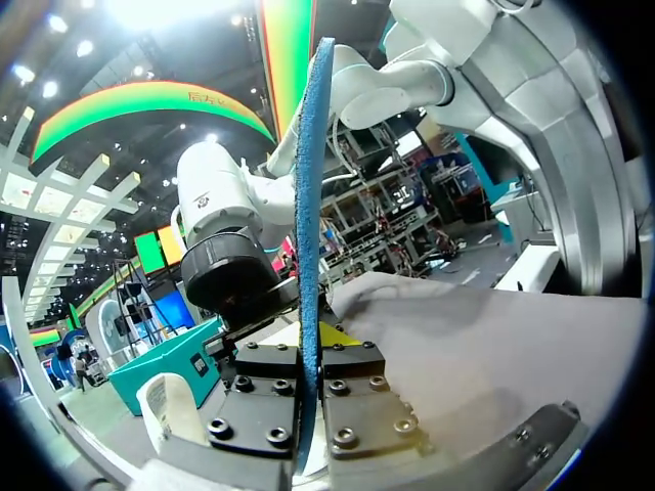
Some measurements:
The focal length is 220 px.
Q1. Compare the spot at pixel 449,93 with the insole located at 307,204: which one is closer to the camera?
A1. The insole located at 307,204.

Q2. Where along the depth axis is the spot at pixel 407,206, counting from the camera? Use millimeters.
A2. 2646 mm.

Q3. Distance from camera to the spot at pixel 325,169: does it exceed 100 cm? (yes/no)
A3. Yes.

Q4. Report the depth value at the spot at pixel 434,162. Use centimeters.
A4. 454.1 cm.

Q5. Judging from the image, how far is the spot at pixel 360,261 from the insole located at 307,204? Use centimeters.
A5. 234.1 cm.

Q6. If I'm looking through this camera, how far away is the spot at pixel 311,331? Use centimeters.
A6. 8.3 cm.

